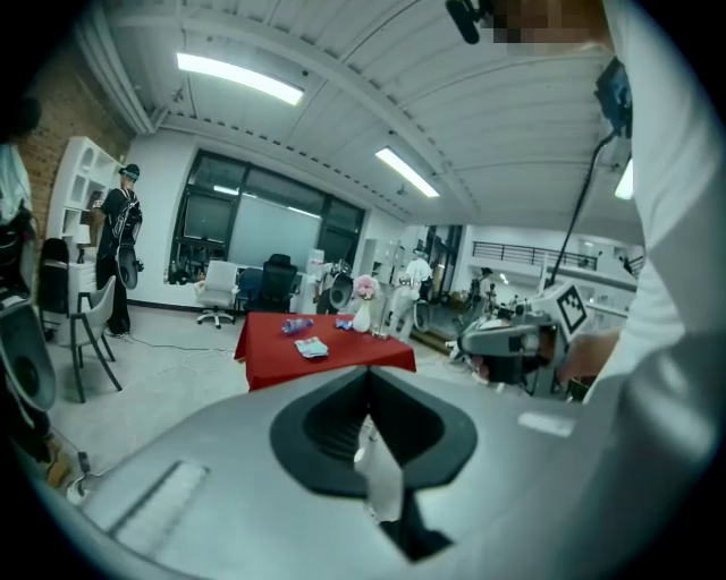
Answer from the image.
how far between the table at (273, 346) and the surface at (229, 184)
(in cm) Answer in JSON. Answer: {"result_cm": 321}
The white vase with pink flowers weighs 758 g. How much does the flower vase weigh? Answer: The flower vase weighs 758 g.
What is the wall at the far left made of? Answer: brick
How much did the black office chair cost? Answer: can't tell from the photo
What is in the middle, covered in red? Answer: a table
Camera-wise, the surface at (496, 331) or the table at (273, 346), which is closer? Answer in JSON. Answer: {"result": "surface at (496, 331)"}
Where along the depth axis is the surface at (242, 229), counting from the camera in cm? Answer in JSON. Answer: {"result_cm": 256}
